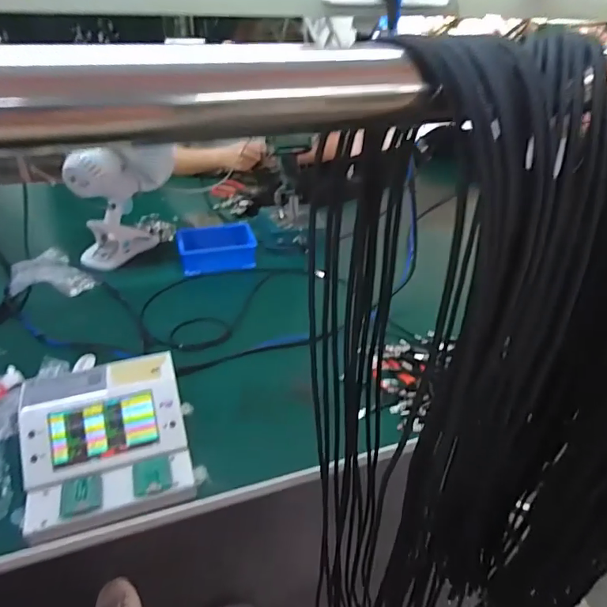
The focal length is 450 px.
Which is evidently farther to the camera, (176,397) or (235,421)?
(235,421)

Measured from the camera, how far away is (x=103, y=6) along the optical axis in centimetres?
54.5

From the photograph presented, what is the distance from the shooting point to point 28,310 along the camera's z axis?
30.19 inches

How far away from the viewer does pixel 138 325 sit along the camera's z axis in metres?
0.74

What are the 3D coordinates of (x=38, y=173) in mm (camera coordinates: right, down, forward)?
(-1063, -521, 1816)

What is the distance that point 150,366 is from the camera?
0.56m

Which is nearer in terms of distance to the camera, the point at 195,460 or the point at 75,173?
the point at 195,460

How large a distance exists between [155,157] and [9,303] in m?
0.36

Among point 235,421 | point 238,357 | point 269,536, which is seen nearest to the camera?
point 235,421

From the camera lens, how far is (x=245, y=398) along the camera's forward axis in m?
0.66

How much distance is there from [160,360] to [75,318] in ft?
0.88

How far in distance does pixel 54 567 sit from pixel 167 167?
98.1cm

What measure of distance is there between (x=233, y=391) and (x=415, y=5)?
57.6cm

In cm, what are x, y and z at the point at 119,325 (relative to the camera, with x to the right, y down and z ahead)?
(-30.1, 3.6, 74.1)

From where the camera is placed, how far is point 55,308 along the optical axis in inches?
30.34

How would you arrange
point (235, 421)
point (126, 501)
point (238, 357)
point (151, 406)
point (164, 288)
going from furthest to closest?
point (164, 288), point (238, 357), point (235, 421), point (151, 406), point (126, 501)

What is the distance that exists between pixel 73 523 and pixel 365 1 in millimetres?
684

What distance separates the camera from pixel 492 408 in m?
0.64

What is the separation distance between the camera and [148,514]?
1.629ft

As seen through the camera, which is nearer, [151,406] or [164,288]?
[151,406]

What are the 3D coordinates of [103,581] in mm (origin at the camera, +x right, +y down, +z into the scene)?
(-484, 674, 1098)

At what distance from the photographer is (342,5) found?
56.0cm

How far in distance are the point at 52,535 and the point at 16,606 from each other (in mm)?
828
